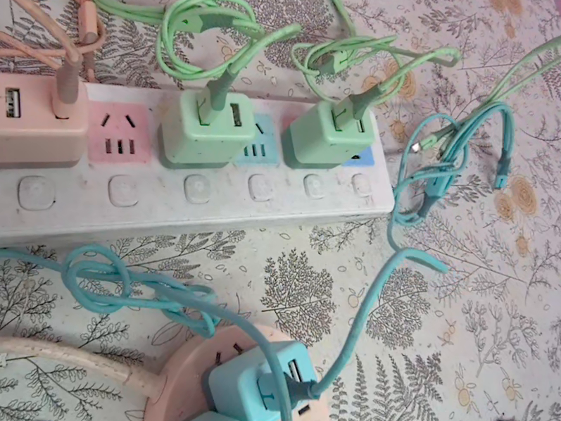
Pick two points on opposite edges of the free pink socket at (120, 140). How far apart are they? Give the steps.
True span ≈ 3.3 cm
Edge pixels: (120, 103), (120, 163)
Span in the image = 163 − 103 = 60 px
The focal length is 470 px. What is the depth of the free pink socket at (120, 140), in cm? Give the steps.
Distance = focal length × true span ÷ span in the image = 470 × 3.3 ÷ 60 = 25.9 cm
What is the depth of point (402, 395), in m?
0.343
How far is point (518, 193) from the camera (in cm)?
49.0
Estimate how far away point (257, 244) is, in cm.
31.9
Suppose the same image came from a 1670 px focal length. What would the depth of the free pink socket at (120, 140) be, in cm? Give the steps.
Distance = focal length × true span ÷ span in the image = 1670 × 3.3 ÷ 60 = 91.8 cm
